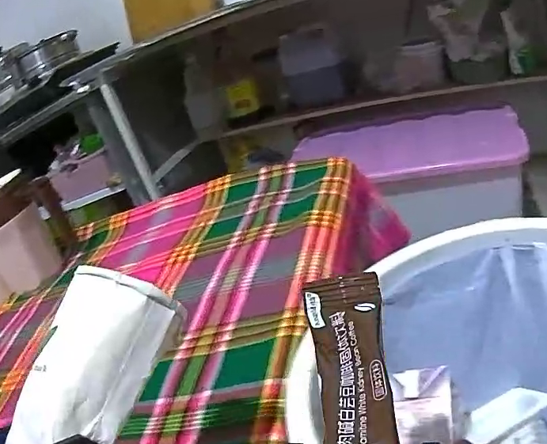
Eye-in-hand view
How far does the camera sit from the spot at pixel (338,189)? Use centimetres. about 46.4 centimetres
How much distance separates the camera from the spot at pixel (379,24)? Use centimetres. about 125.7 centimetres
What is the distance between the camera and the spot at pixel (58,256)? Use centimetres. about 57.3 centimetres
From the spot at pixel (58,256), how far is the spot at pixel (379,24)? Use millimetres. about 1049 millimetres
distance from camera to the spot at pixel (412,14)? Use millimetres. about 1223 millimetres
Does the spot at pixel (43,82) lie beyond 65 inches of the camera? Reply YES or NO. NO
